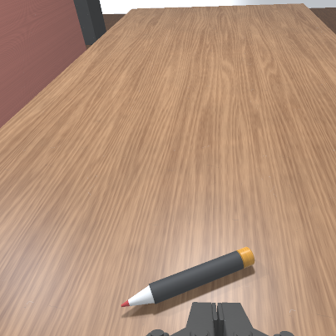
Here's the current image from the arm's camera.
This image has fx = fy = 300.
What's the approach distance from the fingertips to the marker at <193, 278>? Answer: 3.5 in
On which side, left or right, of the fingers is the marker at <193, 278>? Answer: Left
